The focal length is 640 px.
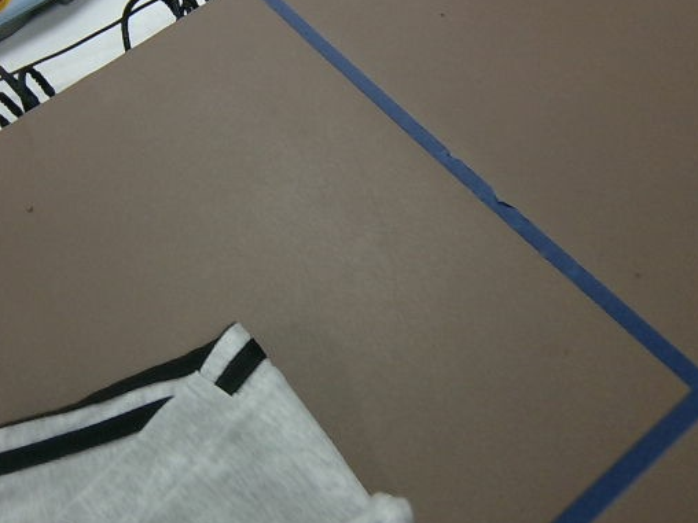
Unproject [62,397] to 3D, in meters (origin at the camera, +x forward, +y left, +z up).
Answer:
(0.332, 0.149, -0.070)

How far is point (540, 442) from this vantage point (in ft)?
0.94

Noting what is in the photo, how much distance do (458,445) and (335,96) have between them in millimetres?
226

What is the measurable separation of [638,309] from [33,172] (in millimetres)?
368

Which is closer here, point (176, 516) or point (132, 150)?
point (176, 516)

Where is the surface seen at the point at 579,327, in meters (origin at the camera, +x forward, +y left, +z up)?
(0.310, -0.111, -0.032)

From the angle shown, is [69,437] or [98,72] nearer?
[69,437]

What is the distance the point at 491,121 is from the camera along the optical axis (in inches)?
14.78

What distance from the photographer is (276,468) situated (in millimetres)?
298

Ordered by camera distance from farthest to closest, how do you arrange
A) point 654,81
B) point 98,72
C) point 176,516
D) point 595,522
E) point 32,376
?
point 98,72 → point 654,81 → point 32,376 → point 176,516 → point 595,522

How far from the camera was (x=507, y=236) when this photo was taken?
1.111 ft

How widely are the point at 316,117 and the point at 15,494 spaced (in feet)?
0.86

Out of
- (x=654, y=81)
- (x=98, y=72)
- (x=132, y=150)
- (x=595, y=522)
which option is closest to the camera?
(x=595, y=522)

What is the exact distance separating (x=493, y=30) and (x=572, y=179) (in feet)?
0.41

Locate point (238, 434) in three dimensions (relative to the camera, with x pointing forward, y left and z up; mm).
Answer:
(307, 53, -83)

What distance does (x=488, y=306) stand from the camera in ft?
1.05

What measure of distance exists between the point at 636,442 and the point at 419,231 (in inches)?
5.70

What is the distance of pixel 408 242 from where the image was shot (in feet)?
1.13

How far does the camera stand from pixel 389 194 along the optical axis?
36.2 centimetres

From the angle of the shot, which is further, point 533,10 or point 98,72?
point 98,72

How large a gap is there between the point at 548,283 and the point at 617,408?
0.220 ft

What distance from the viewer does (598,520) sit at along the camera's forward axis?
0.27m

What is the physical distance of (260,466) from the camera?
0.30 metres
